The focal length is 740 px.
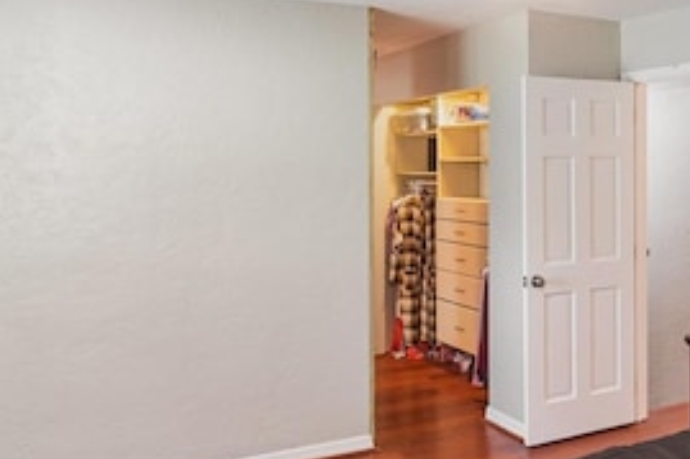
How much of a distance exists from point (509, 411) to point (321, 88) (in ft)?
7.02

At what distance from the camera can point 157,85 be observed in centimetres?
368

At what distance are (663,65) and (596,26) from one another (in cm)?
47

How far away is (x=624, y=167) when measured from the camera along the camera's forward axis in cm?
417

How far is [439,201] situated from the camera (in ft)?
19.1

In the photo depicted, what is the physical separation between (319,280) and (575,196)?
1.49 meters

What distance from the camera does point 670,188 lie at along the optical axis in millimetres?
4617

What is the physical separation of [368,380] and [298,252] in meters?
0.82

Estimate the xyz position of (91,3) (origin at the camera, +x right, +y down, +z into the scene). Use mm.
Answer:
(-1128, -1038, 3545)

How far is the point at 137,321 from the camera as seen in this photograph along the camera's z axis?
374cm

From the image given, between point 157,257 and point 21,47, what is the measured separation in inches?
43.4

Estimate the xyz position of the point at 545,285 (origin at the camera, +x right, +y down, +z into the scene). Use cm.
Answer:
(111, 31, 401)

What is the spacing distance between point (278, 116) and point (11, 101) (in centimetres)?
118

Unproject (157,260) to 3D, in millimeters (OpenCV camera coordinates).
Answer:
(-857, 132, 3750)

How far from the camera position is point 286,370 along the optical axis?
13.2 ft

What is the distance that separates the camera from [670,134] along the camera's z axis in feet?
15.2

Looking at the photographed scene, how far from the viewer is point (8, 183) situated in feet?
11.5

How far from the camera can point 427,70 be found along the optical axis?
16.9 feet
